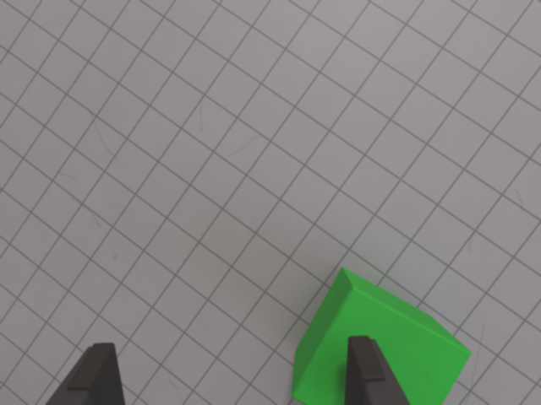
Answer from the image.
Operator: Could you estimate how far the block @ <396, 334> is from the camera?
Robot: 11.5 centimeters
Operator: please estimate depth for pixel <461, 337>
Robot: 15.1 centimeters
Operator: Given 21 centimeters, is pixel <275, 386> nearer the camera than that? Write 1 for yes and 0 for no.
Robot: 1
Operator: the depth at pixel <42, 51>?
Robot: 17.2 centimeters
